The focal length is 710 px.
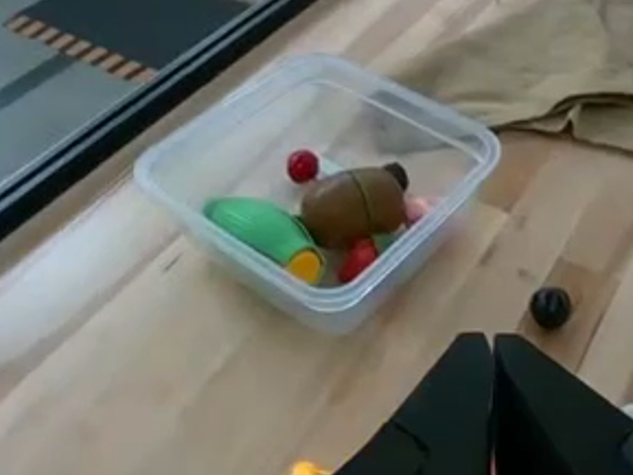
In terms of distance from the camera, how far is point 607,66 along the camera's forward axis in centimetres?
55.6

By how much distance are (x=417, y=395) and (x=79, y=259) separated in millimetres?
432

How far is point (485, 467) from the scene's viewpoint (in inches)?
2.49

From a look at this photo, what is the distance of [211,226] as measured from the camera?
41.8 centimetres

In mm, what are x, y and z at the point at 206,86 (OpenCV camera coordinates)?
(-86, -123, 602)

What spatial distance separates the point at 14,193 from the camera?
1.667ft

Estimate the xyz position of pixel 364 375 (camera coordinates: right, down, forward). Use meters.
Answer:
(0.028, 0.078, 0.403)

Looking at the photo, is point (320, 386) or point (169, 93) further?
point (169, 93)

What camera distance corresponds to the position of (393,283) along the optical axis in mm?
412

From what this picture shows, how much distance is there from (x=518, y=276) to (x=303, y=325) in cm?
13.8

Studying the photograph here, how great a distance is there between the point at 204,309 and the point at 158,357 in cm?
3.9

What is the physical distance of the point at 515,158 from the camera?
0.514 meters

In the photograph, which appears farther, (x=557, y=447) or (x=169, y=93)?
(x=169, y=93)

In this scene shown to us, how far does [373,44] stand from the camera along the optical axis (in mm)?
626

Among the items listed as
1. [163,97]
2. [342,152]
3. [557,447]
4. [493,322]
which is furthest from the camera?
[163,97]

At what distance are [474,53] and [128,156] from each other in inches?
11.39

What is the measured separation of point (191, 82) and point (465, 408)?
0.548 meters

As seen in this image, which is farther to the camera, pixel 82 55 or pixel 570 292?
pixel 82 55

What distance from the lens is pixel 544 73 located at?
57.3 cm

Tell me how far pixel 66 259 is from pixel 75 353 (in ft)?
0.248

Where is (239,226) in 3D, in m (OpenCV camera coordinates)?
(-0.043, -0.006, 0.429)

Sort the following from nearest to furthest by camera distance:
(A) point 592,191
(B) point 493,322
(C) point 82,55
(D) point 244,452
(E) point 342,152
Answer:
(D) point 244,452 → (B) point 493,322 → (A) point 592,191 → (E) point 342,152 → (C) point 82,55

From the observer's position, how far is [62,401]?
0.412 meters
